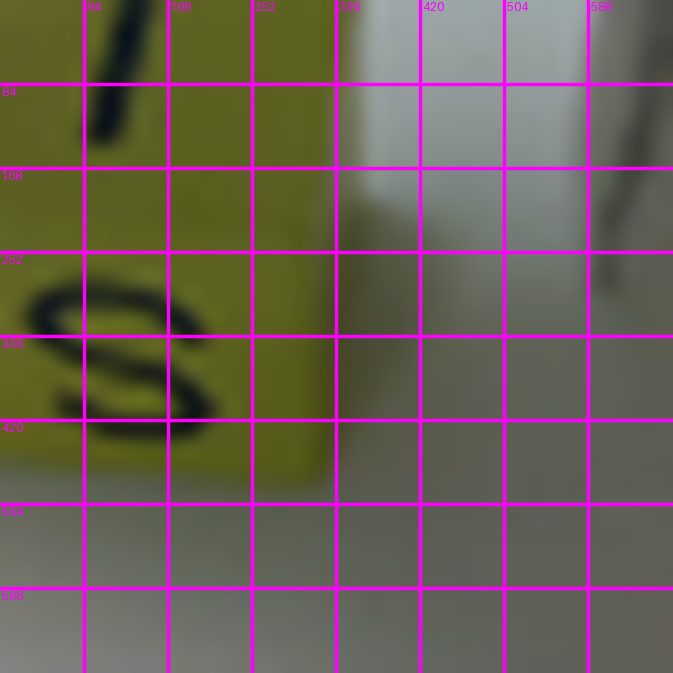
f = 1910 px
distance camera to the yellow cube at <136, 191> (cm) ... 14
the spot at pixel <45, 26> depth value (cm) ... 16
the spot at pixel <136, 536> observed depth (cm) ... 17
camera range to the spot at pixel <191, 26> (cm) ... 15
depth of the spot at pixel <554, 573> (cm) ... 17
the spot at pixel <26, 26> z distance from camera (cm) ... 16
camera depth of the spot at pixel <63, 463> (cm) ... 17
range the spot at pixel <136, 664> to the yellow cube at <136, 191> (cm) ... 4
